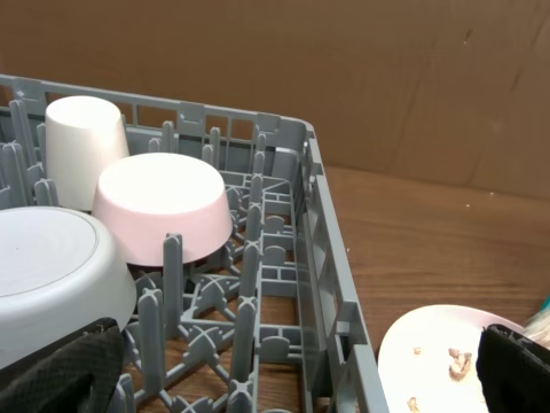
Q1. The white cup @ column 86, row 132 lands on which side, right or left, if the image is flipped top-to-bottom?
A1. left

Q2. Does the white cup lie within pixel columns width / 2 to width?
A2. no

